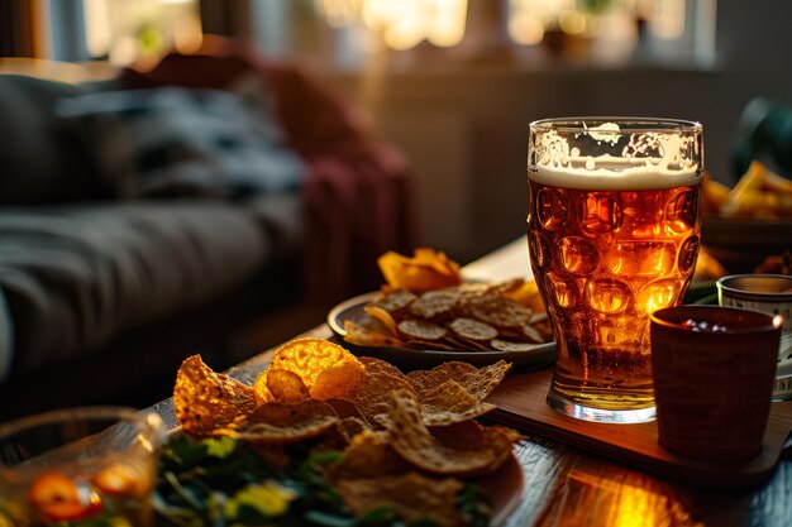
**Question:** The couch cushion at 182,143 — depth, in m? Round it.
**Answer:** 2.5

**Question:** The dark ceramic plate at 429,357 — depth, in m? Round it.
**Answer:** 1.0

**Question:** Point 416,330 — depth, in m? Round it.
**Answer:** 1.1

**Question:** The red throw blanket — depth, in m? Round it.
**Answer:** 2.9

